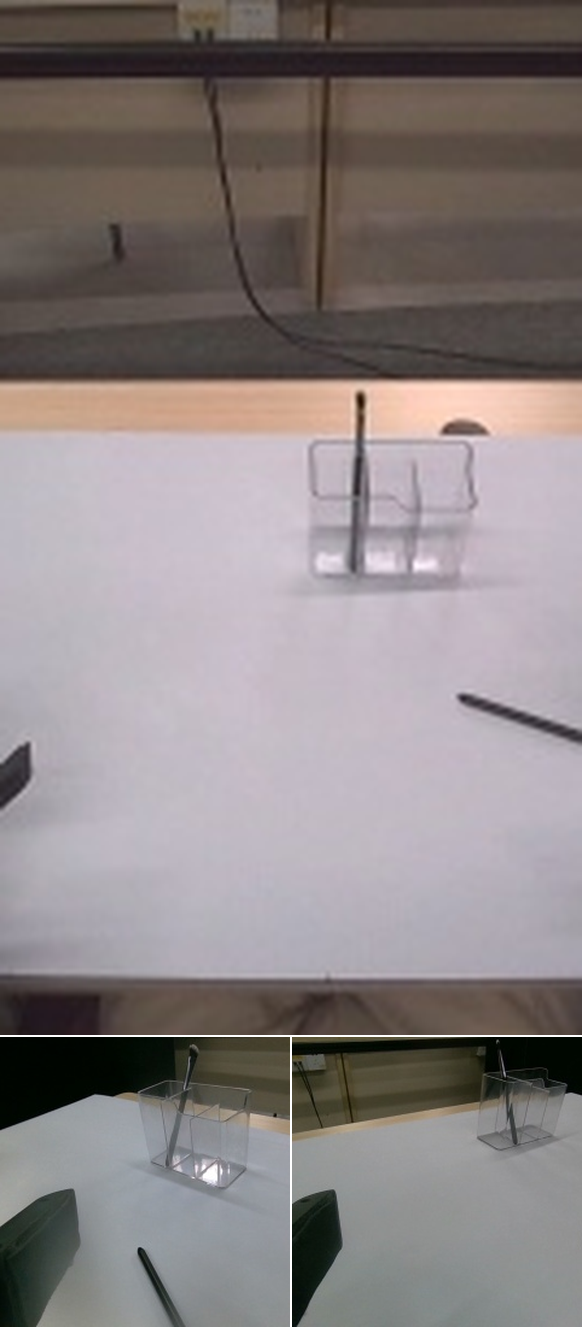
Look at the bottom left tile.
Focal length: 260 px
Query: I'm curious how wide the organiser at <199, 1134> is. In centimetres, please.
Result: 13.0 centimetres
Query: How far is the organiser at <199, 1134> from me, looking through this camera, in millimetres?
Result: 286 millimetres
